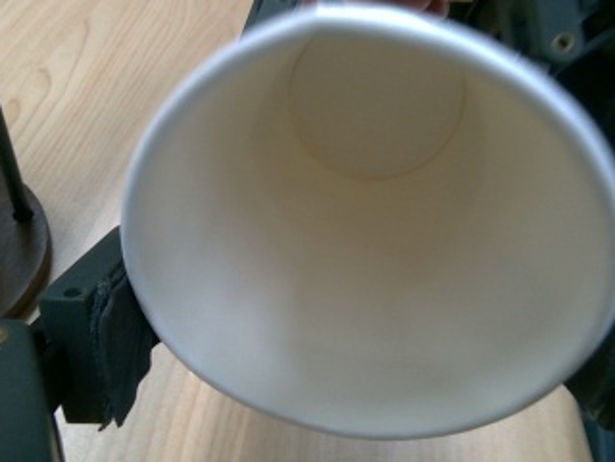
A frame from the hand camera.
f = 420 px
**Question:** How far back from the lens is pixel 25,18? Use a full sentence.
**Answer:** Measured from the camera, pixel 25,18 is 28.4 cm away.

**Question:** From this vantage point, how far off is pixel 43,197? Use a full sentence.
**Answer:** The range from the camera to pixel 43,197 is 21.0 cm.

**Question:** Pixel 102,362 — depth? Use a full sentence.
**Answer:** Seen from the camera, pixel 102,362 lies at a depth of 6.7 cm.

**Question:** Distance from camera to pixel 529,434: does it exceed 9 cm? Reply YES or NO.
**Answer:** YES

